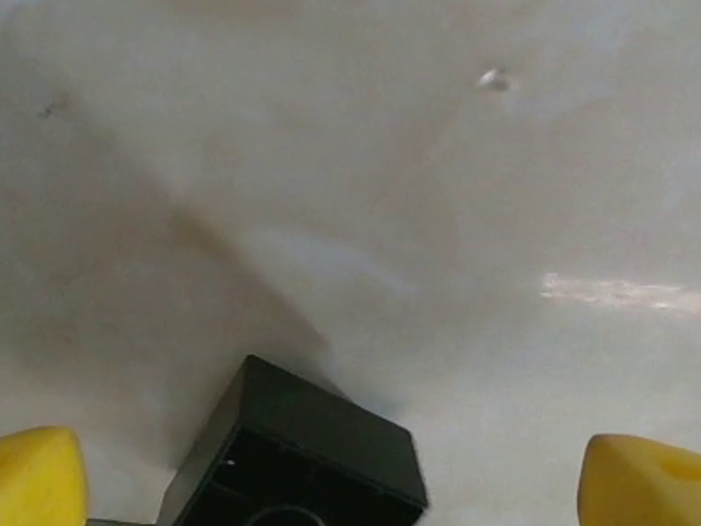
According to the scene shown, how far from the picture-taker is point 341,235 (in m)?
0.116

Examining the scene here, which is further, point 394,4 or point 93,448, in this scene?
point 93,448

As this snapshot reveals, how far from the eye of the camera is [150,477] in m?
0.131

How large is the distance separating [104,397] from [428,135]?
0.071 m

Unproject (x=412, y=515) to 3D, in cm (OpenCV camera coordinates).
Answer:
(0.9, 3.7, 10.9)

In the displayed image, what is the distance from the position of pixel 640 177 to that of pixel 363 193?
0.045 meters

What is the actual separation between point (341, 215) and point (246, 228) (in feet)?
0.050

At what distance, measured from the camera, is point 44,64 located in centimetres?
10.3

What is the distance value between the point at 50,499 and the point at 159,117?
55mm

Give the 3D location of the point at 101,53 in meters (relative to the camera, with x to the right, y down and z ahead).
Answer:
(-0.037, -0.031, 0.103)

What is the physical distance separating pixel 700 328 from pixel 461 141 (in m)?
0.055

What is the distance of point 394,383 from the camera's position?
0.416 feet

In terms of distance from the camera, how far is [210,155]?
0.110m

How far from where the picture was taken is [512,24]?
0.106m

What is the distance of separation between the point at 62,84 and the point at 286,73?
3.4cm

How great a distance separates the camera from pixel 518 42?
10.7cm

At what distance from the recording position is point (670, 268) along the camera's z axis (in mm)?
122

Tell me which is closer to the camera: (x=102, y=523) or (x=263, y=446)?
(x=263, y=446)

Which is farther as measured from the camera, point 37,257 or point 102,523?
point 102,523

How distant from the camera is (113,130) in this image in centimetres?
10.7

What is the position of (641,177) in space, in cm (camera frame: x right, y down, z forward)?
(4.7, -1.4, 11.6)
